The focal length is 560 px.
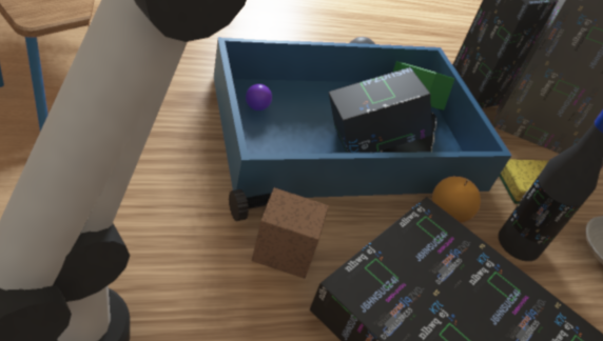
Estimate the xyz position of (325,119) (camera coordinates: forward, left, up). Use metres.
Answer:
(0.872, -0.037, 0.080)

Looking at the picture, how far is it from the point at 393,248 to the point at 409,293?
58mm

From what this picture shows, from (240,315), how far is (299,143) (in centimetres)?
29.1

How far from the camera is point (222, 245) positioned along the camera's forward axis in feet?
2.213

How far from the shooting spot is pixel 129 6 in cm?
31.5

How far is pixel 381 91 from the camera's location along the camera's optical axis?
30.89 inches

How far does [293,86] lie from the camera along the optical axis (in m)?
0.914

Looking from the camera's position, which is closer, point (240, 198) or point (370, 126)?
point (240, 198)

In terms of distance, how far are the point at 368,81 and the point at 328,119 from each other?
99 mm

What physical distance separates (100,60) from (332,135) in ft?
1.796

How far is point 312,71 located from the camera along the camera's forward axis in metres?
0.920

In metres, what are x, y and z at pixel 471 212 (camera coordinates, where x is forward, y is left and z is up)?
(0.743, -0.223, -0.054)

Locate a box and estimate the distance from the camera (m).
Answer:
(464,321), 0.601 m

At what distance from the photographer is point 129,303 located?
60.0 centimetres

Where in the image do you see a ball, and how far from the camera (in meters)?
[258,97], 0.825 meters

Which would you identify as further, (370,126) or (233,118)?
(370,126)

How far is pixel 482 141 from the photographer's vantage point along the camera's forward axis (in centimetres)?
83.3

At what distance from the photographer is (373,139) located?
0.790 meters
